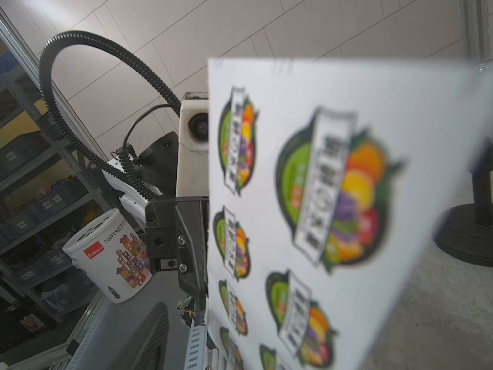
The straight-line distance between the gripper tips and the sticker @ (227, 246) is 2.7 cm.
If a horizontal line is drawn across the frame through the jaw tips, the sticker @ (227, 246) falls above it.
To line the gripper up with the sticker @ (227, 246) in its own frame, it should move 0.1 cm to the right and 2.5 cm up.
